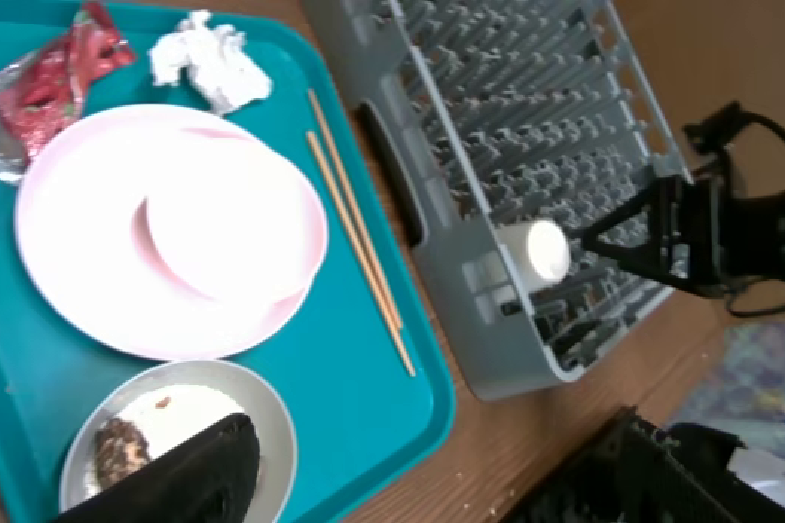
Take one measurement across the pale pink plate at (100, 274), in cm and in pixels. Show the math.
Physical span: about 17.2 cm
Opposite edges: (106, 112), (196, 357)
Apparent span = sqrt((196 - 106)^2 + (357 - 112)^2) = 261 px
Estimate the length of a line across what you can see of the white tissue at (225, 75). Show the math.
Physical span: about 8.5 cm
Opposite edges: (162, 36), (262, 98)
Apparent span = sqrt((262 - 162)^2 + (98 - 36)^2) = 118 px
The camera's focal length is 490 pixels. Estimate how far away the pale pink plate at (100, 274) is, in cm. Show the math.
Depth = focal length * physical span / apparent span = 490 * 17.2 / 261 = 32.3 cm
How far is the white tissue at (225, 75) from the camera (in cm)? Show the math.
Depth = focal length * physical span / apparent span = 490 * 8.5 / 118 = 35.3 cm
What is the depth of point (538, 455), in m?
0.51
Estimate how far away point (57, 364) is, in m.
0.28
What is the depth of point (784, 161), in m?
0.76
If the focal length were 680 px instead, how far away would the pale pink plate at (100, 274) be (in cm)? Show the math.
Depth = focal length * physical span / apparent span = 680 * 17.2 / 261 = 44.8 cm
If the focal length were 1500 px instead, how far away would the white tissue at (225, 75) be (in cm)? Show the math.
Depth = focal length * physical span / apparent span = 1500 * 8.5 / 118 = 108.1 cm
